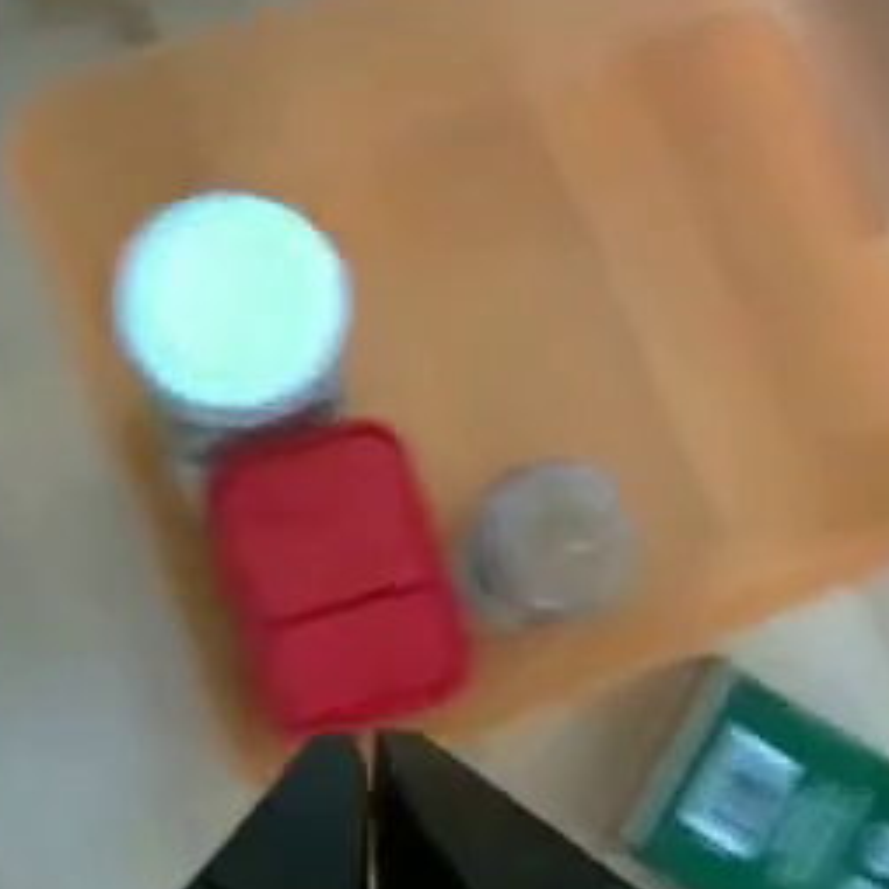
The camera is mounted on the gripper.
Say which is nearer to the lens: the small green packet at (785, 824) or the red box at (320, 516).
The red box.
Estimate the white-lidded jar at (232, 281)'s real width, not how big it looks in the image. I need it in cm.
Around 4.7 cm.
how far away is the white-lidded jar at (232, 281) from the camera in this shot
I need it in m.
Around 0.226 m.
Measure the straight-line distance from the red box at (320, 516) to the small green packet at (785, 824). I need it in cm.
Around 15.2 cm.
